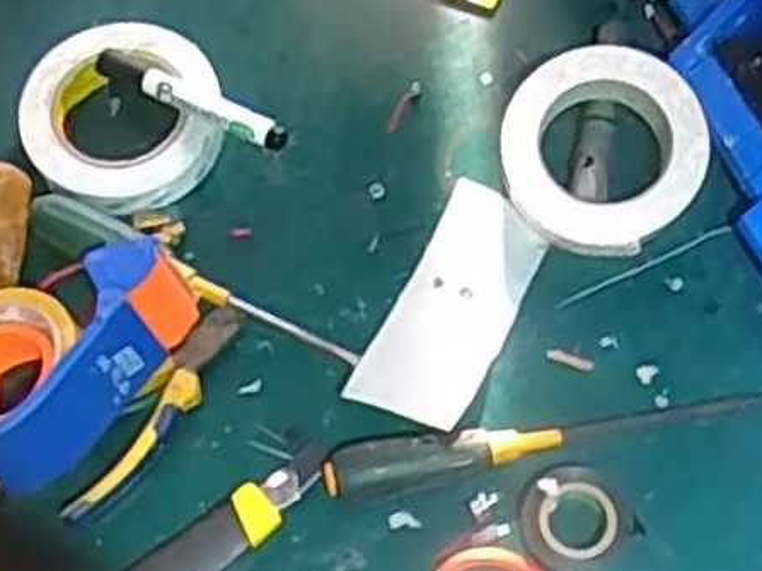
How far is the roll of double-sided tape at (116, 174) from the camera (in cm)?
72.3
